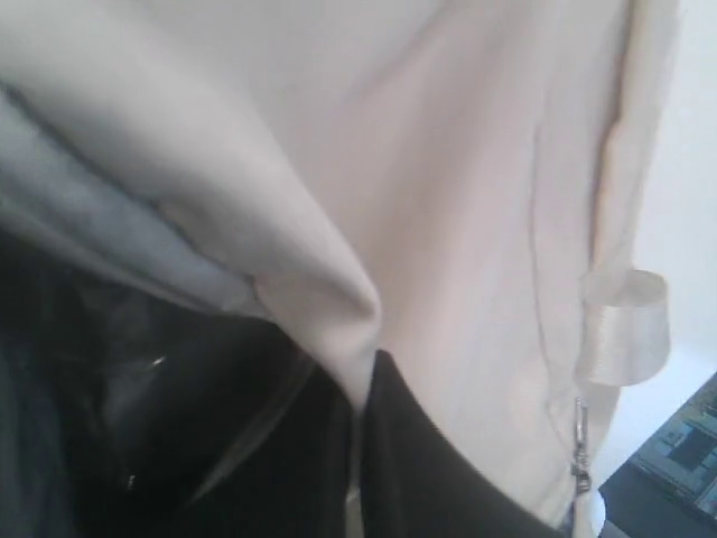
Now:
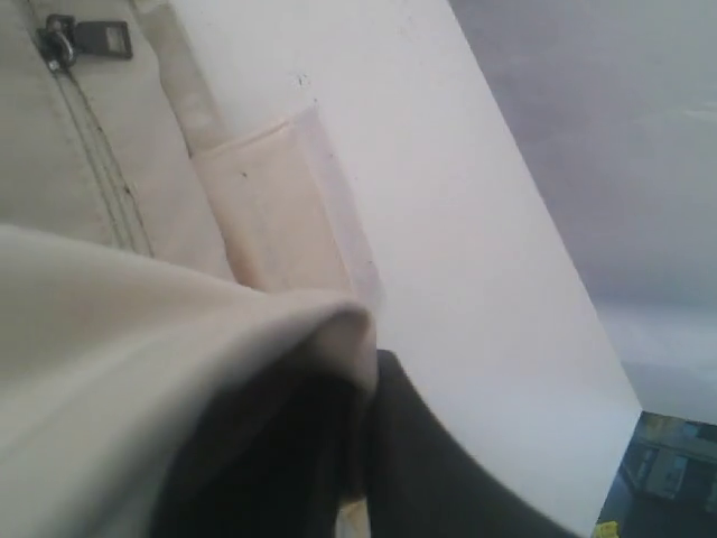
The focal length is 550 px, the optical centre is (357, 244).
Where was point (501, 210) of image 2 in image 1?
out of view
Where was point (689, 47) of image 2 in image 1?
out of view
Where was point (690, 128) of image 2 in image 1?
out of view
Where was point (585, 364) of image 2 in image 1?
out of view
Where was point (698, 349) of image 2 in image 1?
out of view
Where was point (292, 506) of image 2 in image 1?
on the gripper
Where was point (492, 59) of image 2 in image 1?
out of view
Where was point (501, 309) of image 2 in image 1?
[708, 226]
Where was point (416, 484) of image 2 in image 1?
on the gripper
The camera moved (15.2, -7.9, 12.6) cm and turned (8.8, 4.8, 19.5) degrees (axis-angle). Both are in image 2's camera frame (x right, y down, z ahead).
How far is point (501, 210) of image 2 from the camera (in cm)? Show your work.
In image 1: out of view, so can't triangulate
Depth ≈ 38.4 cm
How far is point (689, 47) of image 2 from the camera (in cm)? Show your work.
In image 1: out of view, so can't triangulate
Depth ≈ 35.0 cm
